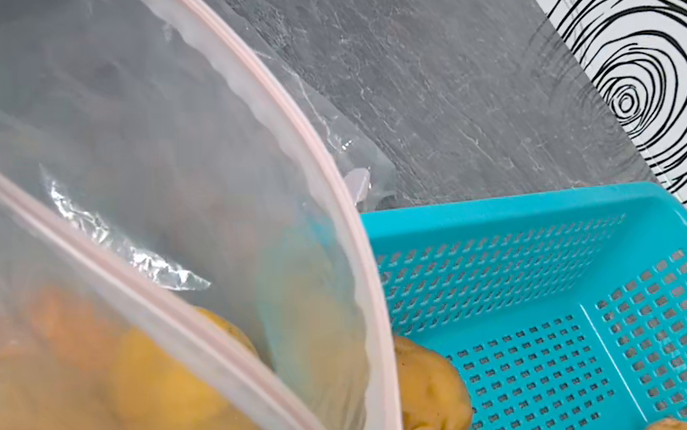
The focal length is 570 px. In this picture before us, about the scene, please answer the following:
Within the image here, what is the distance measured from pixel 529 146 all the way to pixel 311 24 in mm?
237

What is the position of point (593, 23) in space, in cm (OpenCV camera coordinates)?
(31.9, -22.5, 70.9)

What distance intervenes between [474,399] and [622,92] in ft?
1.597

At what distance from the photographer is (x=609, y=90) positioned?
2.284 feet

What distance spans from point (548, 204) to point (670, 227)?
5.57 inches

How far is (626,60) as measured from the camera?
0.677 meters

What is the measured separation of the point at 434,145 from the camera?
1.643ft

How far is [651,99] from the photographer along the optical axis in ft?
2.140

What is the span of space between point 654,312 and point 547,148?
21.6 cm

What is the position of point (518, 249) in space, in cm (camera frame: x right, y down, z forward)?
(11.1, 2.0, 34.6)

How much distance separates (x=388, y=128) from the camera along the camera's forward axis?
48.8 cm

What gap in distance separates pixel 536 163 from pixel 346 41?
213mm

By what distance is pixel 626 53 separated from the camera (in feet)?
2.221

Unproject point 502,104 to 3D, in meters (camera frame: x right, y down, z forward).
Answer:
(0.168, -0.106, 0.586)

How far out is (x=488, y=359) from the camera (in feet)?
1.264

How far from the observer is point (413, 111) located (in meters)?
0.515

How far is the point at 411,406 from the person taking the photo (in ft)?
0.916
